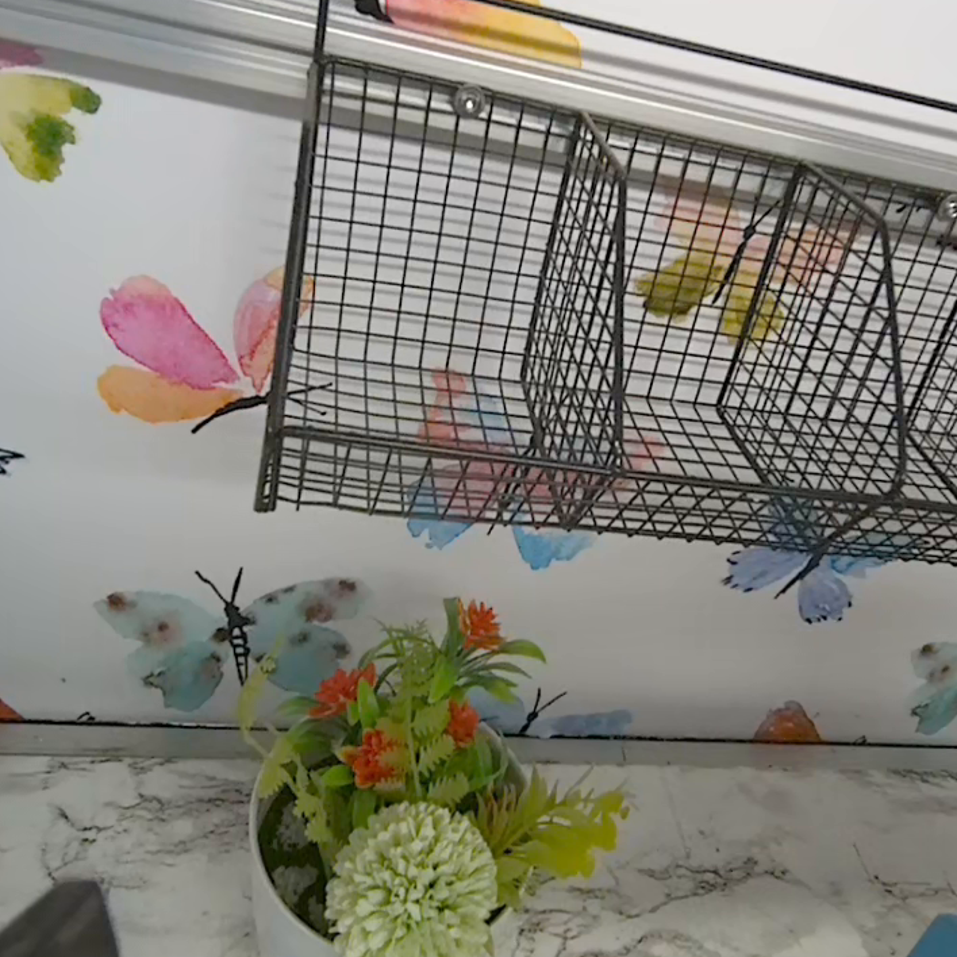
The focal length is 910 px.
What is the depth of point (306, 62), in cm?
37.0
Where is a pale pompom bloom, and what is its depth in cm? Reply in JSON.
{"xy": [414, 886], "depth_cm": 33.4}
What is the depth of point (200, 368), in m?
0.461
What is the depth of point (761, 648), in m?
0.639
